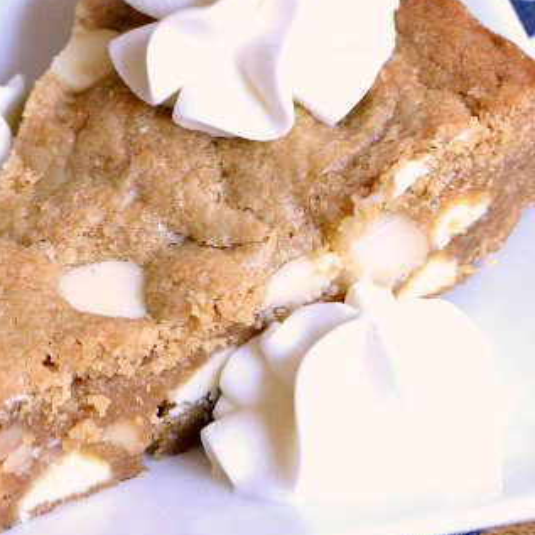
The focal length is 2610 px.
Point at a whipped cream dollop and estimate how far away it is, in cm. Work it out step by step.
Position in the image: (362, 405)
Endpoints: (213, 416), (500, 395)
Size in the image = √((500 − 213)² + (416 − 395)²) = 288 px
Actual size ≈ 4.4 cm
Distance from the camera = focal length × actual size / size in the image = 2610 × 4.4 / 288 = 39.9 cm
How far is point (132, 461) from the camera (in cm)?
40.5
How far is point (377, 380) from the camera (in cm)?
39.9
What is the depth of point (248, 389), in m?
0.41
